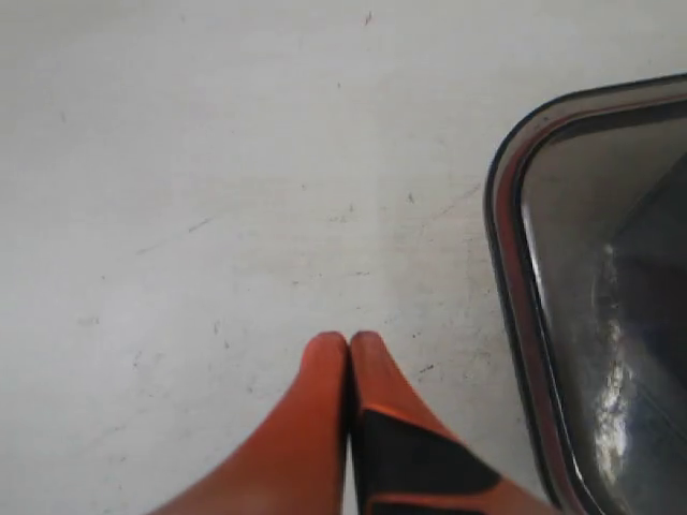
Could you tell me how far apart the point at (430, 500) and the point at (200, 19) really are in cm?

26.0 cm

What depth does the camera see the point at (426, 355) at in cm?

23.4 cm

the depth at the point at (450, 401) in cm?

23.1 cm

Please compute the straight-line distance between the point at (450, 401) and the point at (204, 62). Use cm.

19.7 cm

